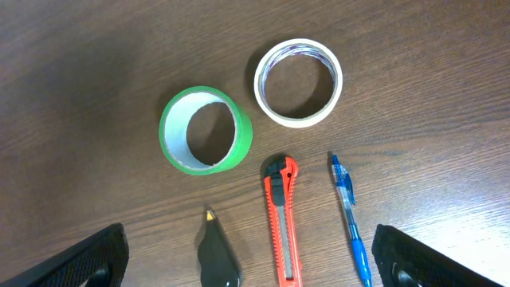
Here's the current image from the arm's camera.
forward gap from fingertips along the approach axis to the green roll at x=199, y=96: 20 cm.
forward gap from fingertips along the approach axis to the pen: 16 cm.
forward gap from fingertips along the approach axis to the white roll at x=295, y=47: 22 cm.
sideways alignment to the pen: Right by 9 cm.
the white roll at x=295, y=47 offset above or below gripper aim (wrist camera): Up by 5 cm.
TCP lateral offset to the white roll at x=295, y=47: Right by 4 cm.
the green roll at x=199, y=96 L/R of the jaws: Left.
